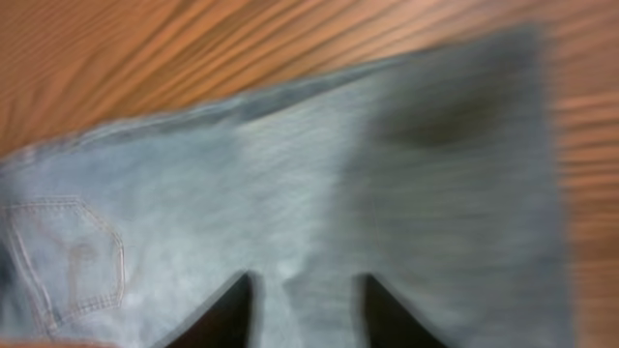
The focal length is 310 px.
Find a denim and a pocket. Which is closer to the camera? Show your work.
Denim: at (370, 168), depth ~ 18.7 cm
Pocket: at (65, 243), depth ~ 32.0 cm
Depths: 18.7 < 32.0
Answer: denim
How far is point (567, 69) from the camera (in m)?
0.140
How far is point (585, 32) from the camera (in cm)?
13.4
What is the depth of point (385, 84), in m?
0.170
